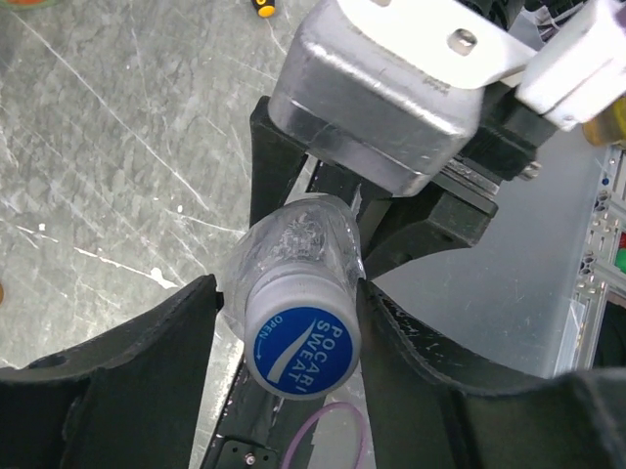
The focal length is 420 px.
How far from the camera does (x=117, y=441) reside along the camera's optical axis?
0.228ft

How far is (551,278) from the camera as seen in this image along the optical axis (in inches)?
28.01

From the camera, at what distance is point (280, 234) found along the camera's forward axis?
147mm

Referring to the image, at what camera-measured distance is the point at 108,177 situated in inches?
18.24

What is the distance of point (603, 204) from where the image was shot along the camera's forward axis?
2.500 ft

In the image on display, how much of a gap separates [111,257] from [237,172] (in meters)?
0.175

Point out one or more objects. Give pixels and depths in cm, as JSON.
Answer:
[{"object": "blue cap", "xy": [301, 348], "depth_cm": 10.4}]

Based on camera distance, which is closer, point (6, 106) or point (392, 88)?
point (392, 88)

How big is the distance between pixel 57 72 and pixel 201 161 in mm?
178

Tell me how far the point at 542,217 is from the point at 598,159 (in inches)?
7.33

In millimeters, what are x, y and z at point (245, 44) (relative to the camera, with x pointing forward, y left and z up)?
(534, 87, 242)

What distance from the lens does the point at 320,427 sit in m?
0.534

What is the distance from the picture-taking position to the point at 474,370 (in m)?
0.072

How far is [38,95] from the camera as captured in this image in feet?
1.454

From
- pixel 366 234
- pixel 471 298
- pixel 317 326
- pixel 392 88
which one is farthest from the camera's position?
pixel 471 298

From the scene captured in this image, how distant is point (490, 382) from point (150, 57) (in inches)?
20.90

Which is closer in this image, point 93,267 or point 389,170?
point 389,170

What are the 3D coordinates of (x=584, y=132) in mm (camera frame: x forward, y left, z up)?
(770, -491, 185)
